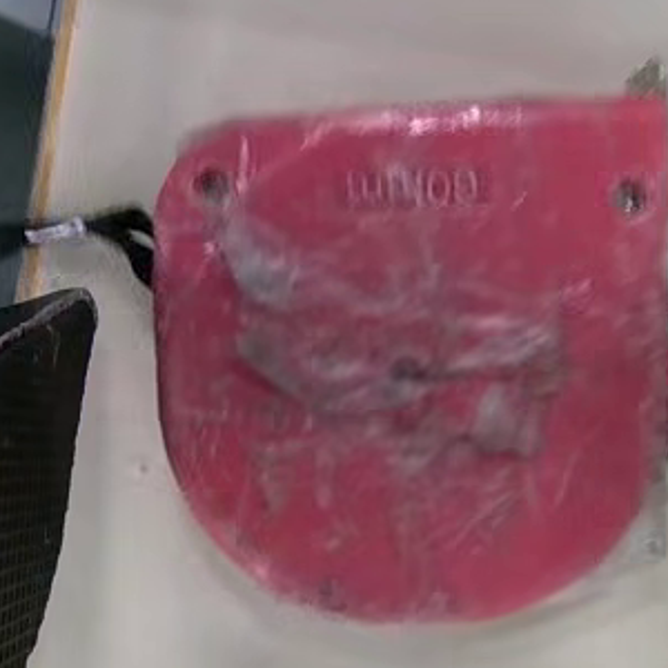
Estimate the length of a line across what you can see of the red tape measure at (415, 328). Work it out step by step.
Real size ≈ 5.4 cm
Edge pixels: (408, 108), (426, 620)
Size in the image = √((426 - 408)² + (620 - 108)²) = 512 px
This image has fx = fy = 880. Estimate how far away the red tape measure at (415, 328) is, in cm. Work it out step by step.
Distance = focal length · real size / size in the image = 880 · 5.4 / 512 = 9.3 cm
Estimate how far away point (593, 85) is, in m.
0.108
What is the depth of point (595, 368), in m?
0.088
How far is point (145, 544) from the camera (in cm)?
11.0
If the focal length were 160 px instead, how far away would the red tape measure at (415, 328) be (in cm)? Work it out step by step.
Distance = focal length · real size / size in the image = 160 · 5.4 / 512 = 1.7 cm
